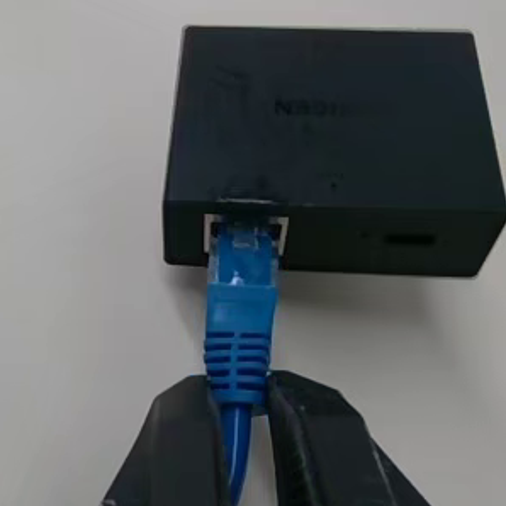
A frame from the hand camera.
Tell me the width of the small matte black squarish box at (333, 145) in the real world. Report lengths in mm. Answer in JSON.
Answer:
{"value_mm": 51}
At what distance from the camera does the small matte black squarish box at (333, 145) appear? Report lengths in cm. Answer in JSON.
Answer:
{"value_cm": 10.3}
